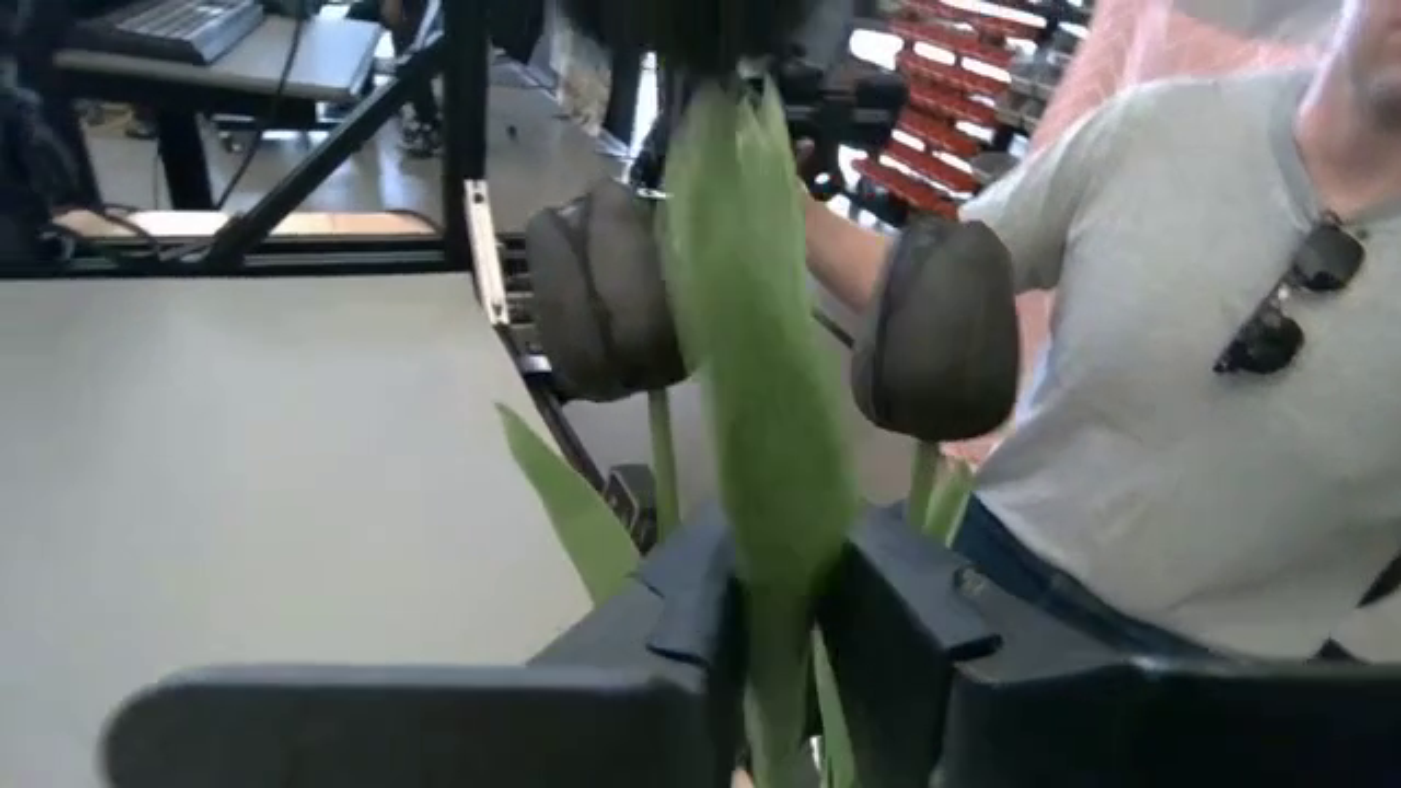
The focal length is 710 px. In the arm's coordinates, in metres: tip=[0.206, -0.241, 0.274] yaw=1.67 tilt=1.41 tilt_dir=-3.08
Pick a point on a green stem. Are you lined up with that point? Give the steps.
Green stem: pixel (756, 416)
Where the gripper would land if it went straight down: below the picture
Offset right in the picture ≈ -0.012 m
Offset up in the picture ≈ -0.019 m (as if seen from straight overhead; perspective puts the point's pixel above the landing spot)
Picture right, in the arm's axes = (cos(yaw), sin(yaw)) = (cos(1.67), sin(1.67)) = (-0.099, 0.995)
Picture up, in the arm's axes = (-sin(yaw), cos(yaw)) = (-0.995, -0.099)
Move = offset right * picture right + offset up * picture up = -0.012 * (-0.099, 0.995) + (-0.019) * (-0.995, -0.099) = (0.020, -0.010) m
New position = tip + move = (0.206, -0.241) + (0.020, -0.010) = (0.226, -0.251) m
Distance to move = sqrt(0.020^2 + (-0.010)^2) = 0.022 m
Lined up (within 0.02 m)? 0.022 >= 0.02, so no
